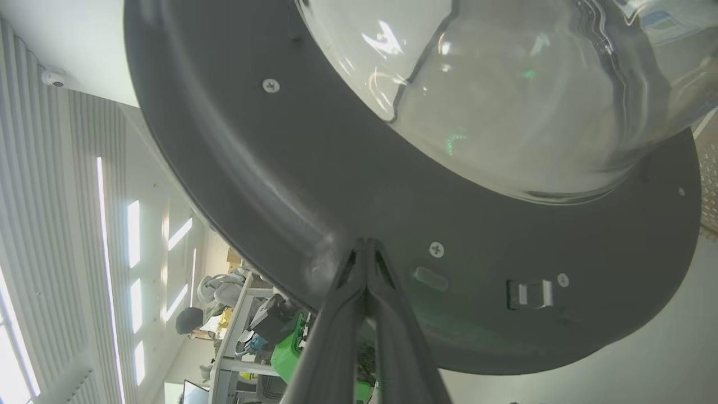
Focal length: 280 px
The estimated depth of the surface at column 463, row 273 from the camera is 5.5 inches.
